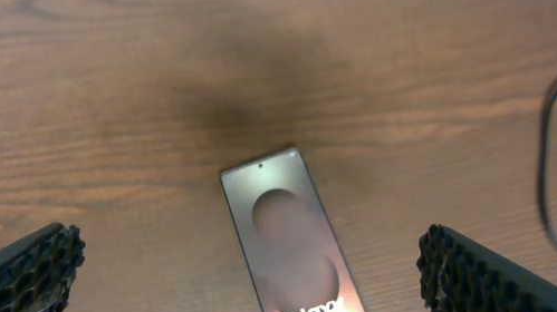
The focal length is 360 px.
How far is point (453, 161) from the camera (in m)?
0.327
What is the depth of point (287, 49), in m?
0.376
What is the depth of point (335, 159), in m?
0.331
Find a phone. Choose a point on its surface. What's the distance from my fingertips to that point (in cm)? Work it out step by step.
Where the fingertips would meet: pixel (247, 247), depth ~ 9.5 cm
Phone: pixel (306, 290), depth ~ 28.5 cm
Ahead = object depth - fingertip depth = 28.5 - 9.5 = 19.0 cm
Right of the fingertips ~ 4.5 cm
Down from the fingertips ~ 10.2 cm
Total distance = sqrt(ahead**2 + right**2 + down**2) = sqrt(19.0**2 + 4.5**2 + 10.2**2) = 22.0 cm
